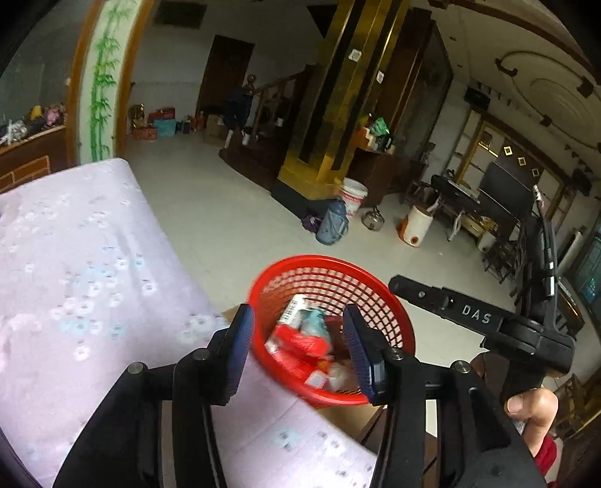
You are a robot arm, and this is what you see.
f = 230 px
Compute the depth of the spot at pixel (324, 150) in camera coordinates.
Answer: approx. 1.75 m
Range to the spot at pixel (286, 255)?
Answer: approx. 1.63 m
In three-dimensional space, how far apart are the spot at pixel (372, 312) and the spot at pixel (488, 246)?
Answer: approx. 4.24 m
Could you check if the spot at pixel (372, 312) is closer to the camera than 0.4 m? Return a boolean.
Answer: true
How far does the spot at pixel (488, 246) lie from the point of view of this shot?
Answer: approx. 3.06 m
Quick check: how far is the spot at pixel (207, 380) from the spot at pixel (286, 255)?
Answer: approx. 1.56 m
What's the depth to the spot at pixel (207, 380)?
Answer: approx. 0.07 m
The spot at pixel (324, 150) is how far from the spot at pixel (138, 109)?
Answer: approx. 3.53 m
